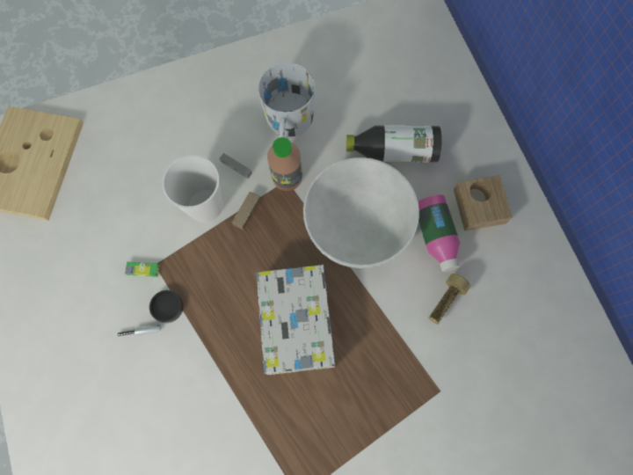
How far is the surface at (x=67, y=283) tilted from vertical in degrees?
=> 90
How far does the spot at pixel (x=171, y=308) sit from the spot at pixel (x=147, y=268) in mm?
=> 80
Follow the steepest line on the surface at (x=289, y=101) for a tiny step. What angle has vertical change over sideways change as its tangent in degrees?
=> 0
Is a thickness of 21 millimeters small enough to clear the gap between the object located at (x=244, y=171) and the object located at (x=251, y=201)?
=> Yes.
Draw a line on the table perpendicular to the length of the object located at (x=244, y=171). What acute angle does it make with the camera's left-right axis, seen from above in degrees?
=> 54
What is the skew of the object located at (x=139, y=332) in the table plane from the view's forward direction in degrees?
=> 84
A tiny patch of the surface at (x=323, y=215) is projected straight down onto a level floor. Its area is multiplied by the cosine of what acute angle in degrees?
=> 46
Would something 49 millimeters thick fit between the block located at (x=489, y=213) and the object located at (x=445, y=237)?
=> No.
